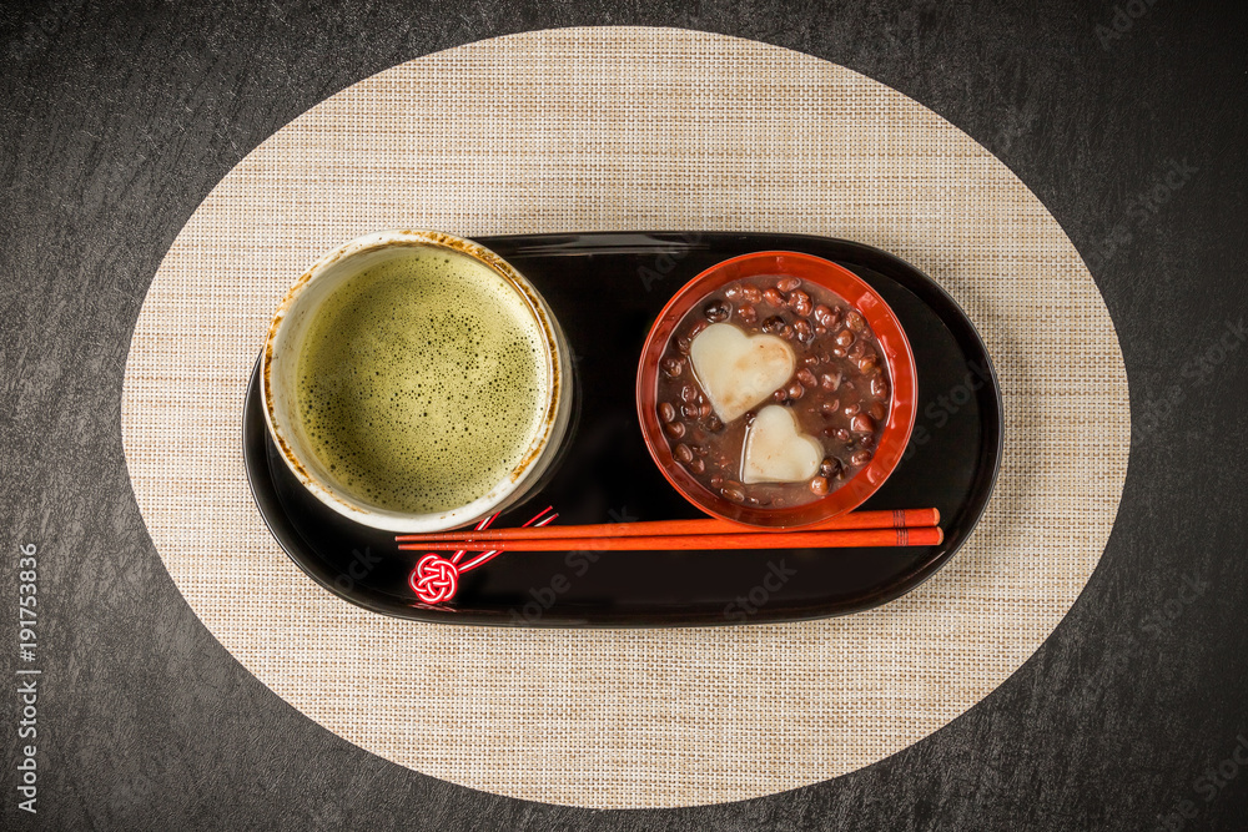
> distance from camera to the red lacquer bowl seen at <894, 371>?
Approximately 35.8 cm.
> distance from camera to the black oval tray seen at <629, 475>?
Approximately 38.7 cm.
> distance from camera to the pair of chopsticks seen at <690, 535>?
Approximately 38.0 cm.
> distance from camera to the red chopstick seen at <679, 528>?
Approximately 38.1 cm.
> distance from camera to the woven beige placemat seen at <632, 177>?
Approximately 40.5 cm.
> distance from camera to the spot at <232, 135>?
Approximately 46.4 cm.
